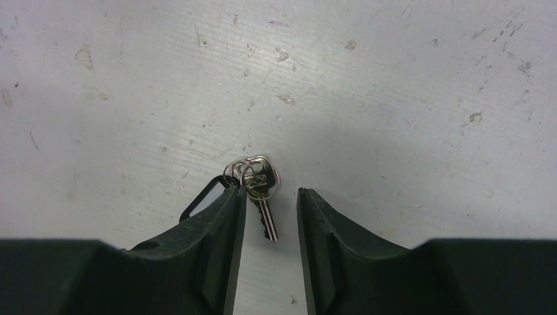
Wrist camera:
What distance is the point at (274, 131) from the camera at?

The depth is 16.4 centimeters.

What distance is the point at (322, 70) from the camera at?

The depth is 15.7 centimeters.

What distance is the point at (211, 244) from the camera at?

The depth is 8.0 centimeters.

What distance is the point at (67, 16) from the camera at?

The depth is 16.4 centimeters.

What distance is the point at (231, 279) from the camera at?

The depth is 11.6 centimeters.

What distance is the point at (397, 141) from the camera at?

The depth is 15.9 centimeters.

